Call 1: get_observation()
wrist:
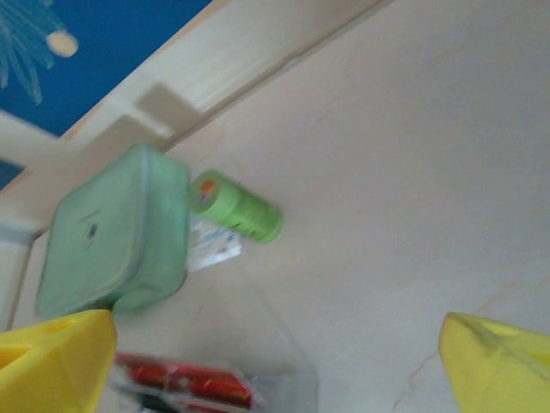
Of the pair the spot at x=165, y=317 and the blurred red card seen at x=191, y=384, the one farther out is the spot at x=165, y=317.
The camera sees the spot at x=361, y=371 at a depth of 11.6 inches.
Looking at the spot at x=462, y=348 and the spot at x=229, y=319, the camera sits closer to the spot at x=462, y=348.
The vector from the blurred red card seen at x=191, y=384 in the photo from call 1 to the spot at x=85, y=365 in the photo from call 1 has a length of 9.2 inches.
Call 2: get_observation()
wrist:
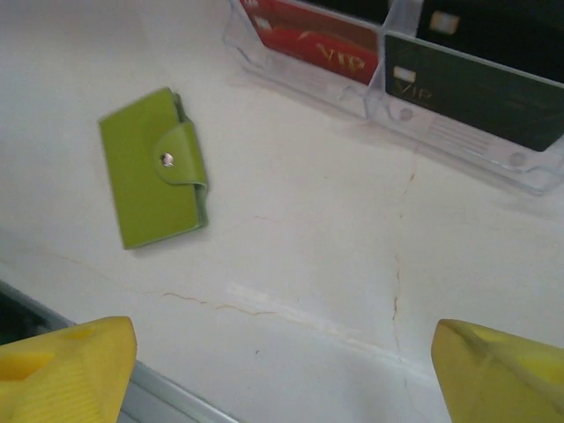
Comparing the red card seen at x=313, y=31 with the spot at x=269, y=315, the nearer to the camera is the red card seen at x=313, y=31.
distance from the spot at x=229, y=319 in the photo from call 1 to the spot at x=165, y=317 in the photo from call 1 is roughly 4.7 inches
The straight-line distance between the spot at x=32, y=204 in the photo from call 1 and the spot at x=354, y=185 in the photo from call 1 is 30.4 inches.
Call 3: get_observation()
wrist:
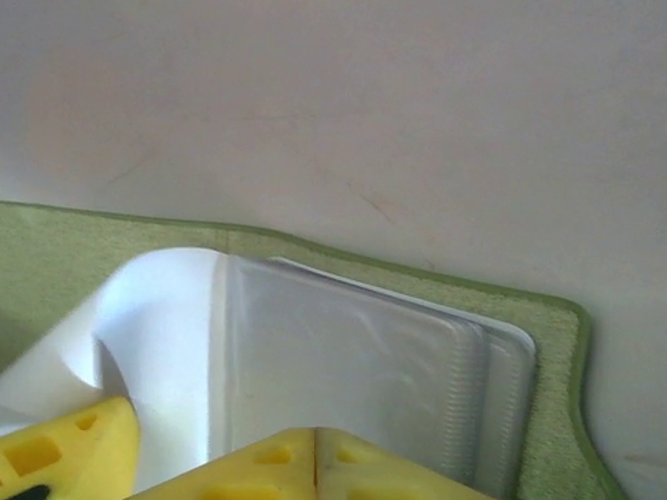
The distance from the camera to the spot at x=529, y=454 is 3.8 inches.
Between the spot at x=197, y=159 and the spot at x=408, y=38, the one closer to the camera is the spot at x=408, y=38.
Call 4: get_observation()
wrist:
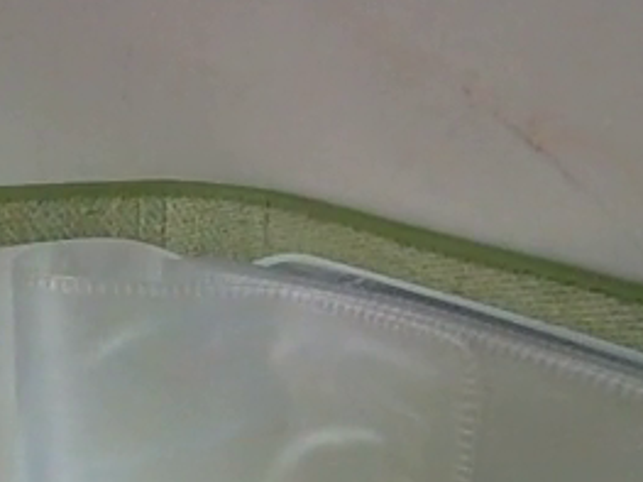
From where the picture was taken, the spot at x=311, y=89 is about 3.8 inches away.
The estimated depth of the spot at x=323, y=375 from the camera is 3.9 inches.
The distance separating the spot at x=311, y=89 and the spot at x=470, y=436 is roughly 1.5 inches.
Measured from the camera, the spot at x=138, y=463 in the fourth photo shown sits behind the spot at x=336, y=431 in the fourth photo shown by 0.9 inches.
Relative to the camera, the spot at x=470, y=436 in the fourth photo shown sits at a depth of 3.5 inches.
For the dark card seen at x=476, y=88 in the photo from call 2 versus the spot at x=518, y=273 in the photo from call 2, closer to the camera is the dark card seen at x=476, y=88 in the photo from call 2.
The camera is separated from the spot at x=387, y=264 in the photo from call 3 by 4.4 inches.
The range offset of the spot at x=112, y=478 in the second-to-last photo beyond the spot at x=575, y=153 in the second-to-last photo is 1.4 inches.
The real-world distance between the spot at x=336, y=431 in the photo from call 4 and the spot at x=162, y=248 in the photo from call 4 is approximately 1.3 inches.
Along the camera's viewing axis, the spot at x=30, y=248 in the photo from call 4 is 5.0 inches out.
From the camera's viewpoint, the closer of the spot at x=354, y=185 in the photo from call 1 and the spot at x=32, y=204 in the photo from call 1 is the spot at x=354, y=185 in the photo from call 1.
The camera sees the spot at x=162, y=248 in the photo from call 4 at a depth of 4.5 inches.
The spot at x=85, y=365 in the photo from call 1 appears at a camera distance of 3.2 inches.
